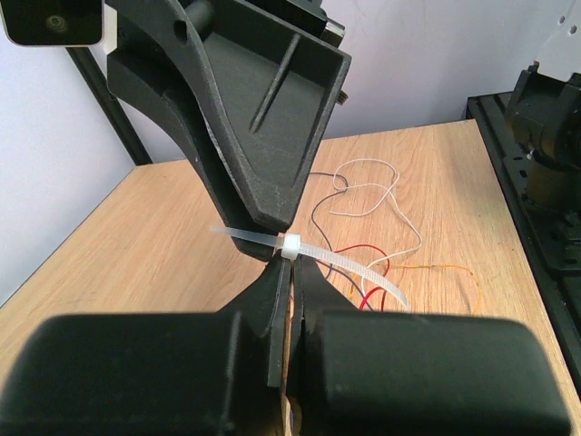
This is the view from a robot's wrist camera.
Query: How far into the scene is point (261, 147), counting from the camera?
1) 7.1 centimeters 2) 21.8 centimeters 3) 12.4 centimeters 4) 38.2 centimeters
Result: 3
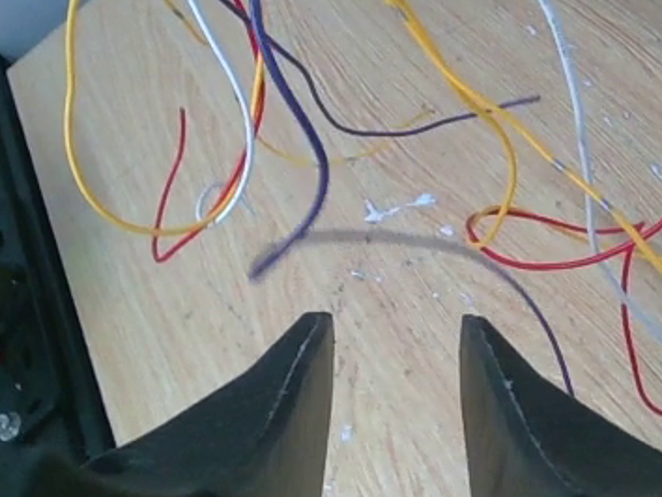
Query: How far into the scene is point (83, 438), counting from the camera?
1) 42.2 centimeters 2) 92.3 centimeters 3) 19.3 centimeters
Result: 1
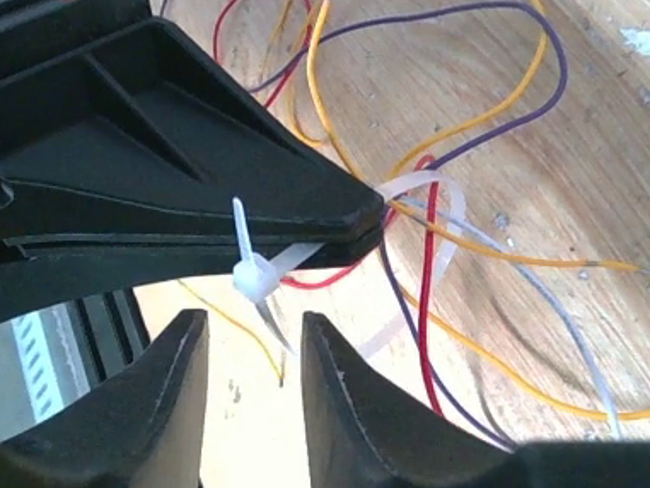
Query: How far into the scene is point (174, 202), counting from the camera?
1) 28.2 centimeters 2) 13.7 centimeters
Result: 2
